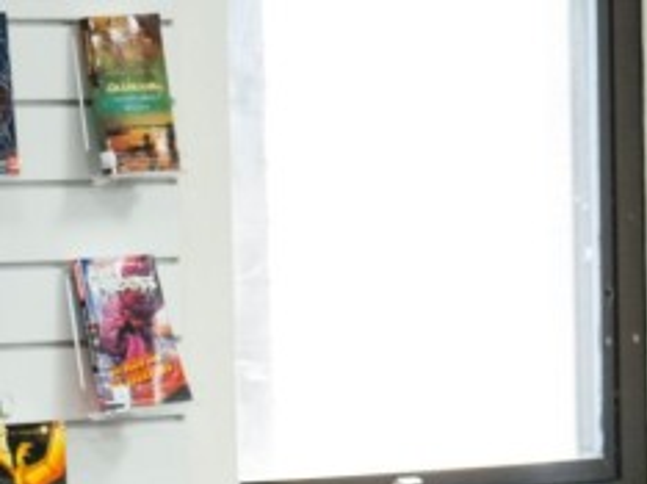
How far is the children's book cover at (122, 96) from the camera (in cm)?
873.6
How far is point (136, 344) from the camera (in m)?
8.790
